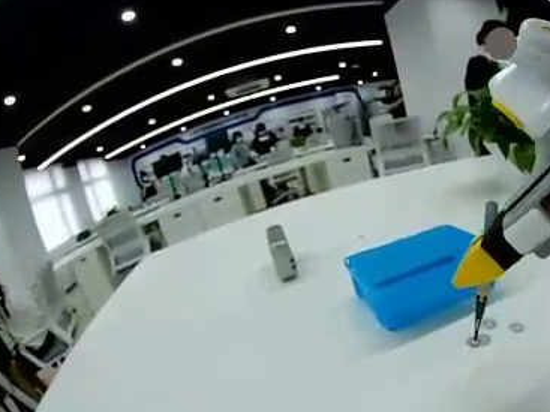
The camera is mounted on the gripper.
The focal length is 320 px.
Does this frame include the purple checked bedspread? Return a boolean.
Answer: False
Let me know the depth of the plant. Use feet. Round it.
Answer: 2 feet from the camera.
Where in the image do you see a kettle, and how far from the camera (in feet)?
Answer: I don't see the kettle anywhere in the frame.
